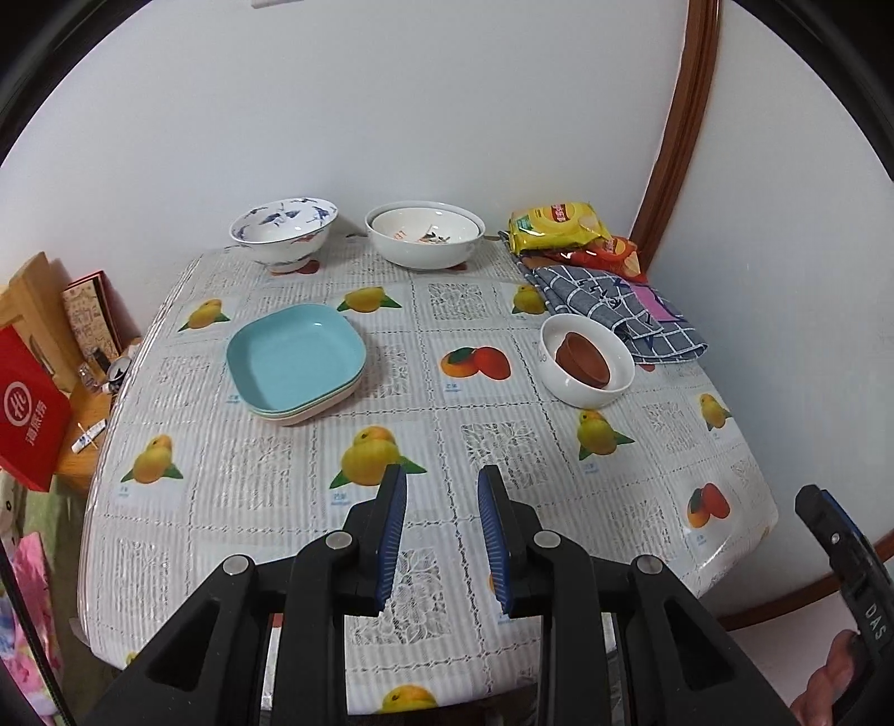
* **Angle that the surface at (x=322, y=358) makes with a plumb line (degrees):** 84
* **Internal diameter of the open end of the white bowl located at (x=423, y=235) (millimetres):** 185
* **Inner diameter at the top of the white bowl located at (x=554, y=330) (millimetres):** 115
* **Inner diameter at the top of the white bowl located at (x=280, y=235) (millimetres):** 166
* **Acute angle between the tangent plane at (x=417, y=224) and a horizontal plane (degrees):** 51
